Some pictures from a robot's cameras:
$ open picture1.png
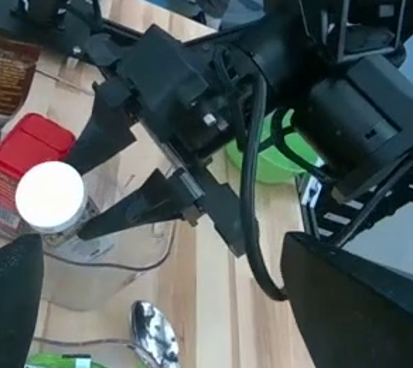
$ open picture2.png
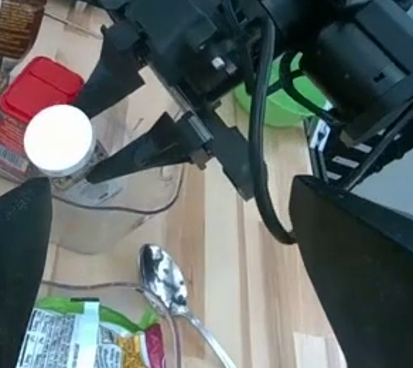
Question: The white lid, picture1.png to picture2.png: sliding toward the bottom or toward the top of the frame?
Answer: toward the top

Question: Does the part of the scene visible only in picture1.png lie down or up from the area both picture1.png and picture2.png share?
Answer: up

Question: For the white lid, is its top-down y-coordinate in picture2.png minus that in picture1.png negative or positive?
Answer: negative

